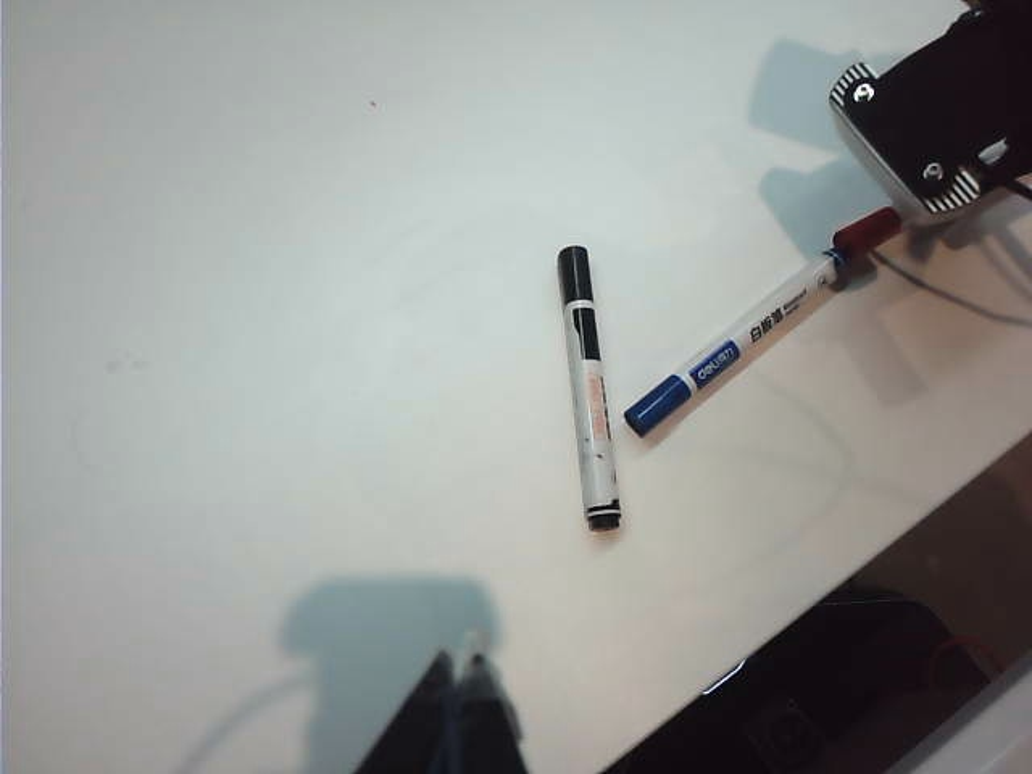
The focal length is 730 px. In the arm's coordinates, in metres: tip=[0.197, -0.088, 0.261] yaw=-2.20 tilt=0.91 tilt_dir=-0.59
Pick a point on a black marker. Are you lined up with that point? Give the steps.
Black marker: at (592, 389)
Spot straight below the gripper: (532, 698)
Offset right in the picture ≈ 0.027 m
Offset up in the picture ≈ 0.137 m
Picture right, in the arm's axes = (cos(yaw), sin(yaw)) = (cos(-2.20), sin(-2.20)) = (-0.589, -0.808)
Picture up, in the arm's axes = (-sin(yaw), cos(yaw)) = (0.808, -0.589)
Move = offset right × picture right + offset up × picture up = 0.027 × (-0.589, -0.808) + 0.137 × (0.808, -0.589) = (0.095, -0.103) m
New position = tip + move = (0.197, -0.088) + (0.095, -0.103) = (0.292, -0.191) m
Length of the move = √(0.095² + (-0.103)²) = 0.140 m
Lined up (within 0.02 m)? 0.140 ≥ 0.02, so no
